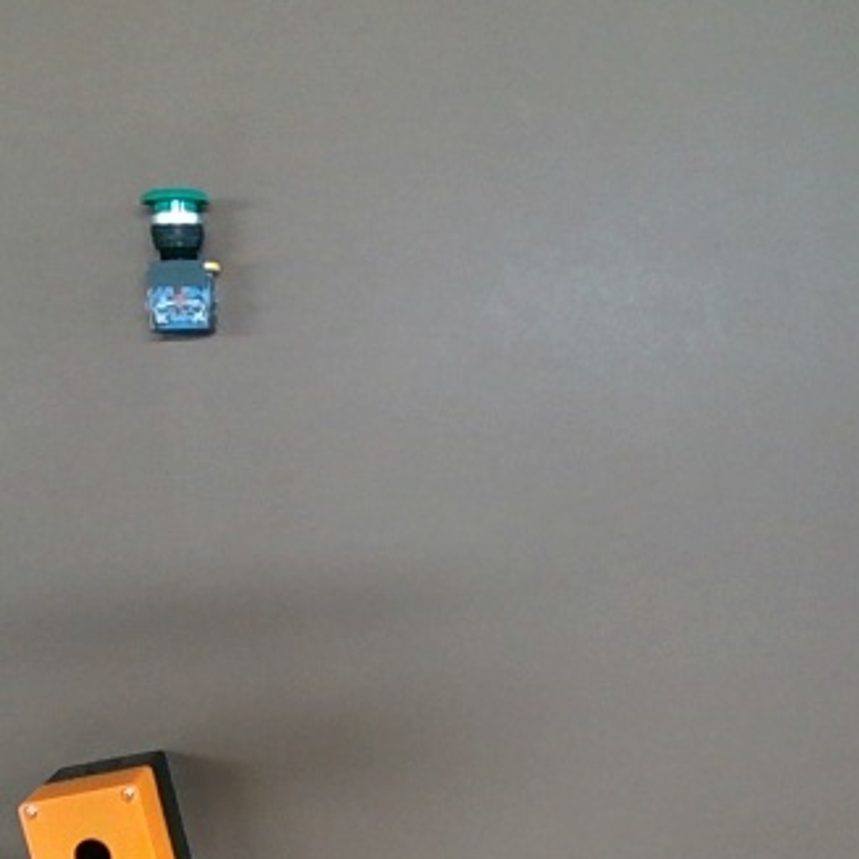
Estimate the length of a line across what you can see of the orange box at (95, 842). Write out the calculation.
Real size ~ 8.8 cm
Edges: (31, 858), (180, 823)
Size in pixels = sqrt((180 - 31)**2 + (858 - 823)**2) = 153 px
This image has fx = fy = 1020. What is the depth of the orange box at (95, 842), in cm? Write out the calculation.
Depth = focal length * real size / size in pixels = 1020 * 8.8 / 153 = 58.7 cm
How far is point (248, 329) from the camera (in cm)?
61.0
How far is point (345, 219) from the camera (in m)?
0.60
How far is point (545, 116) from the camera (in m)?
0.59
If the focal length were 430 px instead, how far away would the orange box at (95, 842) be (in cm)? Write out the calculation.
Depth = focal length * real size / size in pixels = 430 * 8.8 / 153 = 24.7 cm
